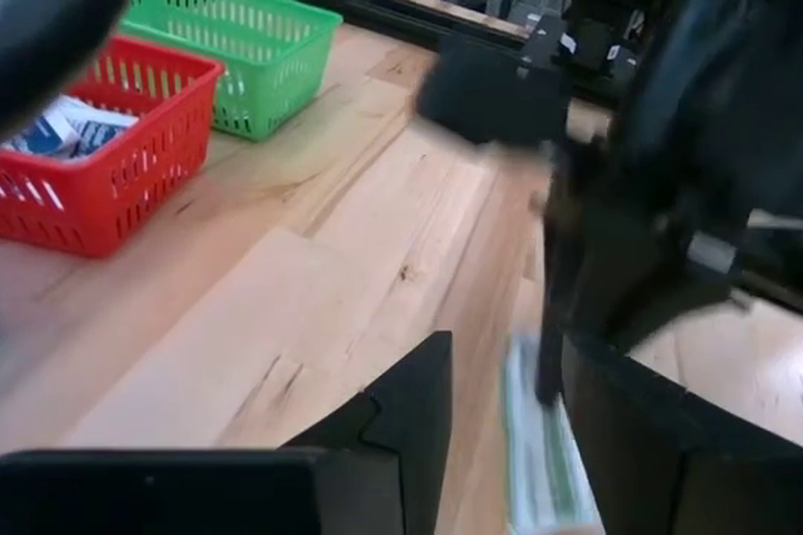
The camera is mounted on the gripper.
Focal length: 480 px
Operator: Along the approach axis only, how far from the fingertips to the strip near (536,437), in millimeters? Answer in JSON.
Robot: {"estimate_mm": 65}
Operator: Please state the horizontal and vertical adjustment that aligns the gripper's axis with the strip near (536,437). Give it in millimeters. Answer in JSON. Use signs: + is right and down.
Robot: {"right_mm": 18, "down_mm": 75}
